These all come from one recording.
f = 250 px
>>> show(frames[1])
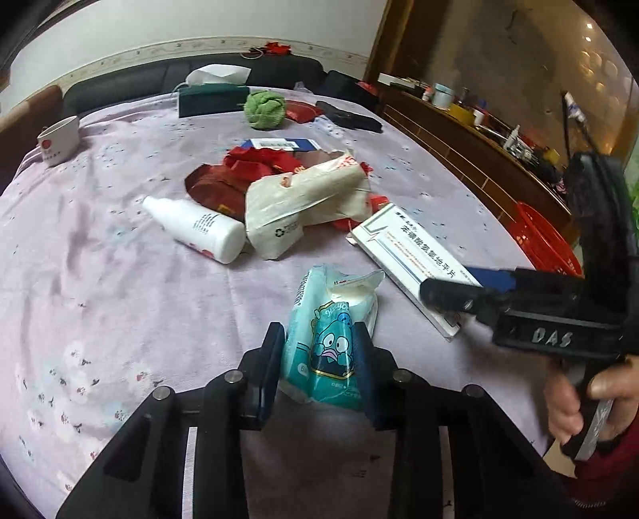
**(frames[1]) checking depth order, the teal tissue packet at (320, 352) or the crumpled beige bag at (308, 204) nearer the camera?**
the teal tissue packet

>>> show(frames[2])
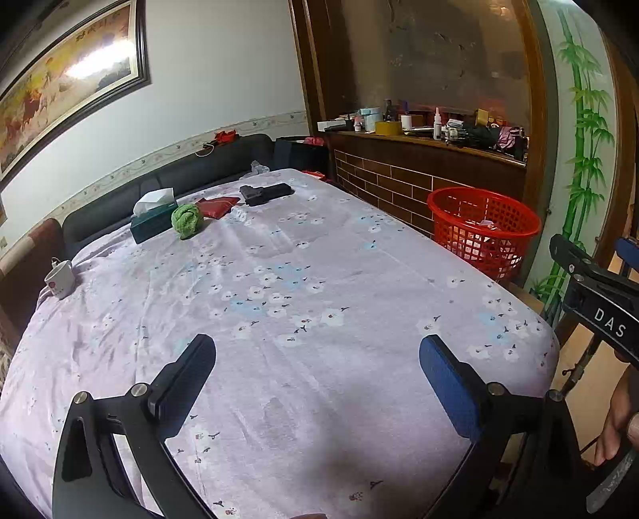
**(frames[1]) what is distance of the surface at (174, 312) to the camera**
0.129 m

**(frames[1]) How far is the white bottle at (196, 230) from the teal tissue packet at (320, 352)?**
0.108 m

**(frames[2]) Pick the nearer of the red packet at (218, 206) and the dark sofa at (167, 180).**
the red packet

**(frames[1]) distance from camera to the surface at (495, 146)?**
0.571 m

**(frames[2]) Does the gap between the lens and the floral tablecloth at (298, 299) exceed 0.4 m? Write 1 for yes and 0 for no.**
0

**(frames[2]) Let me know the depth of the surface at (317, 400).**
0.170 m

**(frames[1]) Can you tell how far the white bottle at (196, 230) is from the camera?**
0.144 m

